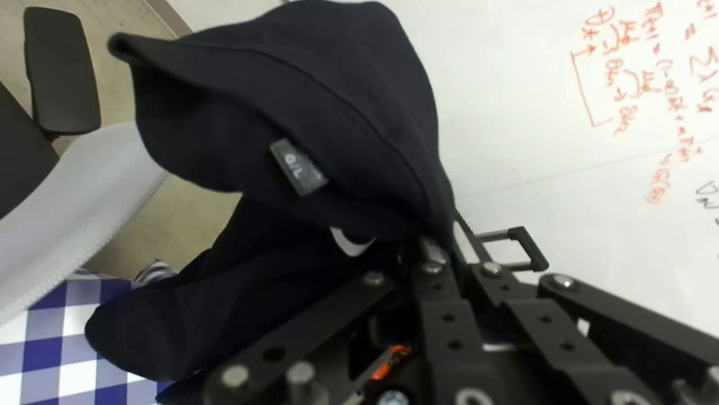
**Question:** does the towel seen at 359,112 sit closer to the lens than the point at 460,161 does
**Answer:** yes

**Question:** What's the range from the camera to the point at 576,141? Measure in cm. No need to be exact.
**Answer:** around 99 centimeters

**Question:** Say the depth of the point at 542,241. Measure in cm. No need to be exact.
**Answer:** around 115 centimeters

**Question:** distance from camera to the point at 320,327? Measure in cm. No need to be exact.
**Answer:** around 10 centimeters

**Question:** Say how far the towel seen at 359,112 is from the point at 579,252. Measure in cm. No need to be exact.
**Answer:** around 116 centimeters

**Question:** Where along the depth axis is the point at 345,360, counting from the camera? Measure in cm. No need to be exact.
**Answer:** around 11 centimeters

